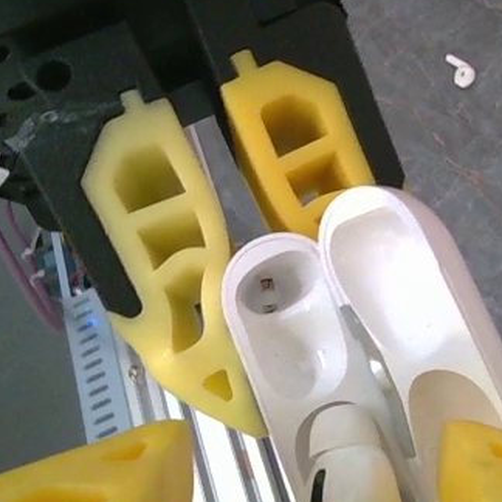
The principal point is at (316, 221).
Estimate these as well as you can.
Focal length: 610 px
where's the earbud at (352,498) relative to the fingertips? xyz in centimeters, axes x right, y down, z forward (0.5, 0.6, -0.3)
